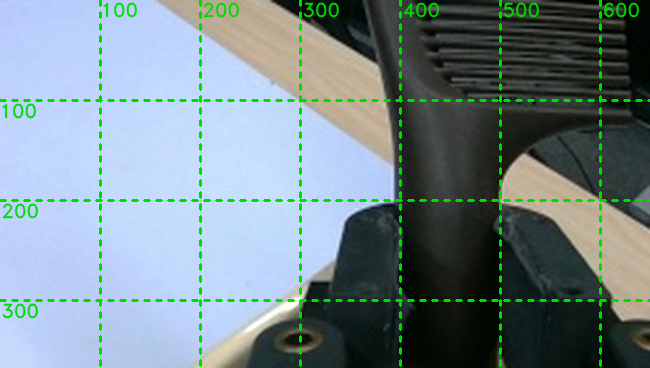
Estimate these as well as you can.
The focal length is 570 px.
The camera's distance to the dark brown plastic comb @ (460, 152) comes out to 91 millimeters.
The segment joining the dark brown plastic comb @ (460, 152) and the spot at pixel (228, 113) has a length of 271 millimeters.
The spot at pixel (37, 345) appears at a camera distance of 229 millimeters.
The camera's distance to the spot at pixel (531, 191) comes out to 332 millimeters.
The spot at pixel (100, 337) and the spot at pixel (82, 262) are 42 millimeters apart.
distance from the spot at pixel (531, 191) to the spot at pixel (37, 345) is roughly 263 millimeters
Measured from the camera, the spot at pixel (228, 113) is 348 millimeters away.
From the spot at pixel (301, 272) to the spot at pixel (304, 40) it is 250 millimeters.
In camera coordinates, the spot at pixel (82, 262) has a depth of 261 millimeters.
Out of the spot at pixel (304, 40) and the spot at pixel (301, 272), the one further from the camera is the spot at pixel (304, 40).
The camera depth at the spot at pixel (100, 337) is 232 millimeters.
